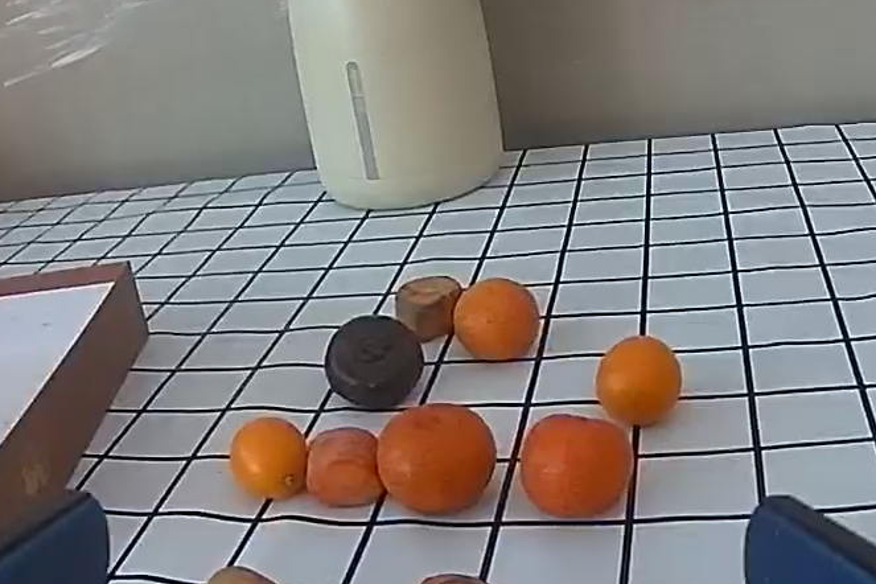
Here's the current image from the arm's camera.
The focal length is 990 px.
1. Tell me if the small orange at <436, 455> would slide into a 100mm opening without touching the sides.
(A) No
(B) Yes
(B)
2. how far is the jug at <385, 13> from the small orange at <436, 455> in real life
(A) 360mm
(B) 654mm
(A)
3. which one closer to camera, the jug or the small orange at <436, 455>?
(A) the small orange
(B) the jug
(A)
